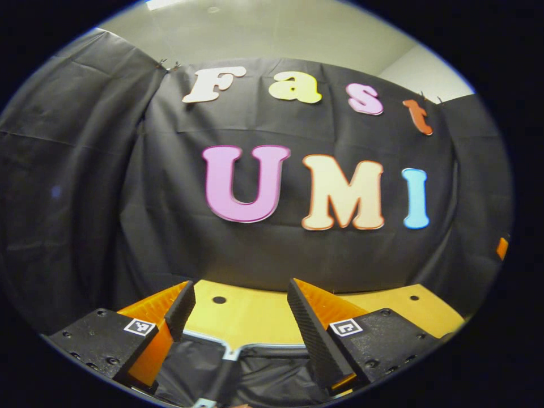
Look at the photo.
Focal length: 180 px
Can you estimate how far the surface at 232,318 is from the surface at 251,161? It comes to 59.8 centimetres.
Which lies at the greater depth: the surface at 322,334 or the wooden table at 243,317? The wooden table at 243,317 lies farther out.
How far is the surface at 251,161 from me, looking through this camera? Somewhere near 60.5 centimetres.
